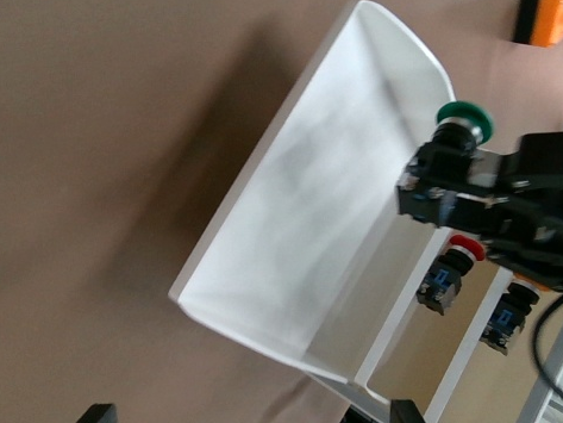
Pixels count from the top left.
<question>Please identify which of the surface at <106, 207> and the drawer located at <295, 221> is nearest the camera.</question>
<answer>surface at <106, 207></answer>
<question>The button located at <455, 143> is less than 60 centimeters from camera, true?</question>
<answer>Yes</answer>
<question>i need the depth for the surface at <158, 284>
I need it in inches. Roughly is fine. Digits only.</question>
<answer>16</answer>
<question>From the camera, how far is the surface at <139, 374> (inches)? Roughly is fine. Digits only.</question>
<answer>17</answer>
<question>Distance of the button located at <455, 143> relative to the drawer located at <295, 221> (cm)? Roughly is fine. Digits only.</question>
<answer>14</answer>
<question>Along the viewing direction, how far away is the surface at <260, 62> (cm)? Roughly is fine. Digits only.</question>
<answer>40</answer>
